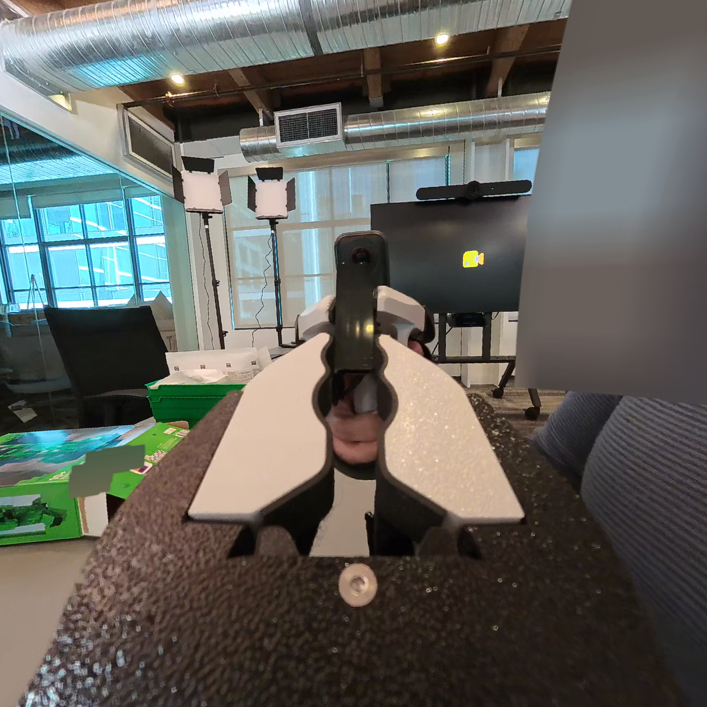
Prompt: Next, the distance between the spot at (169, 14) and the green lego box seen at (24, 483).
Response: Around 9.6 feet, point to point.

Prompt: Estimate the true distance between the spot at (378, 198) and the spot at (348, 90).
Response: They're about 3.7 feet apart.

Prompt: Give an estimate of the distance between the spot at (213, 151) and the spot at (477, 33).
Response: They're about 9.9 feet apart.

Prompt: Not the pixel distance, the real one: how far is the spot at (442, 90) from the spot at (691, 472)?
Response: 14.6 feet or so.

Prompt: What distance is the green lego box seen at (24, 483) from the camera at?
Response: Looks like 1.3 feet.

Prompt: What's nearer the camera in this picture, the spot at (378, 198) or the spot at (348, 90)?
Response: It's the spot at (348, 90).

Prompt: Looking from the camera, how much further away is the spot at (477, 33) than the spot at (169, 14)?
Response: Around 2.5 feet, I think.

